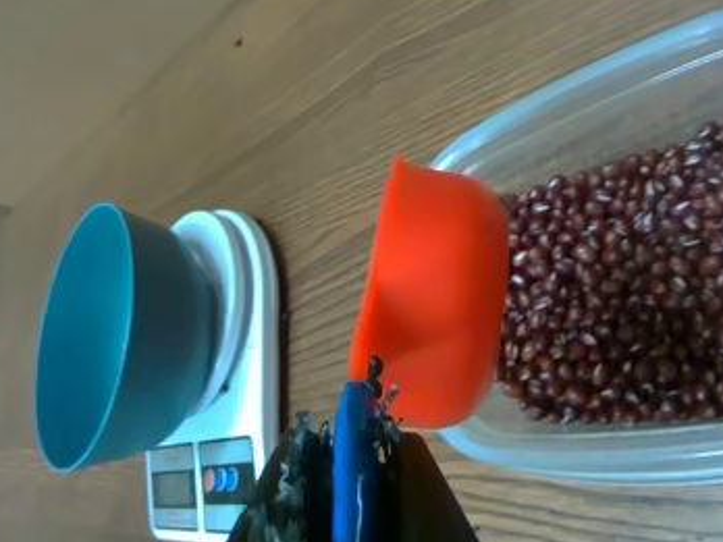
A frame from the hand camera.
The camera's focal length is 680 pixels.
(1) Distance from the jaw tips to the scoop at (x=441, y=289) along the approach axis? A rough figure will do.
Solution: 5 cm.
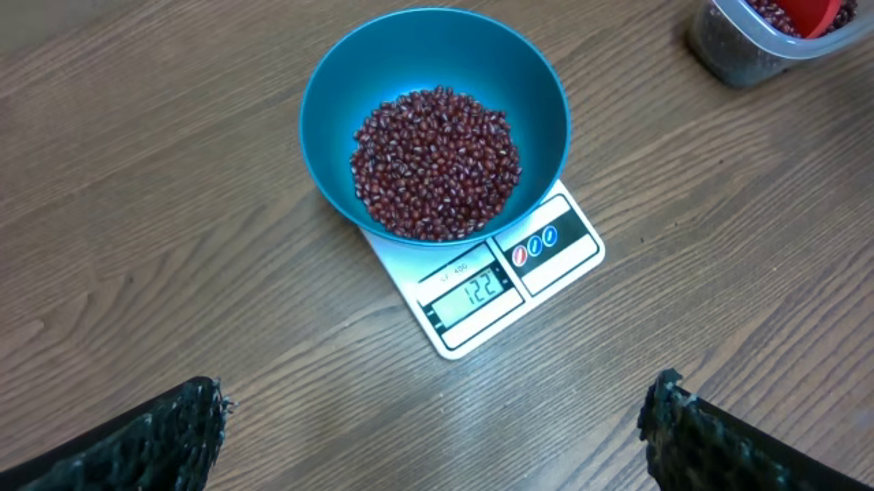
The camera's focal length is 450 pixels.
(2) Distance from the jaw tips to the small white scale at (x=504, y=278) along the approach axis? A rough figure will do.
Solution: 22 cm.
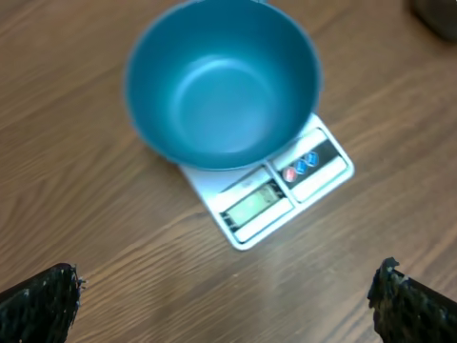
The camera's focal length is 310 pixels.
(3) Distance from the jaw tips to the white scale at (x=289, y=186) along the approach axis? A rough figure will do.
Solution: 21 cm.
